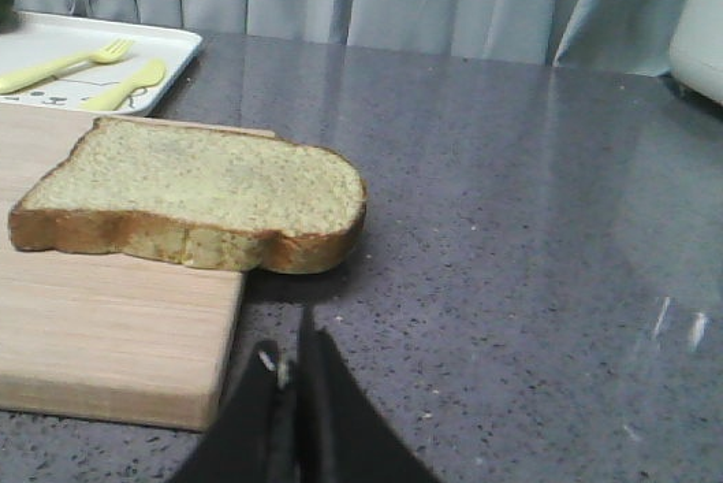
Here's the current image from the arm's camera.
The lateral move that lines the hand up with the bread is 4.0 cm left.
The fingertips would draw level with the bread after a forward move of 17.4 cm.
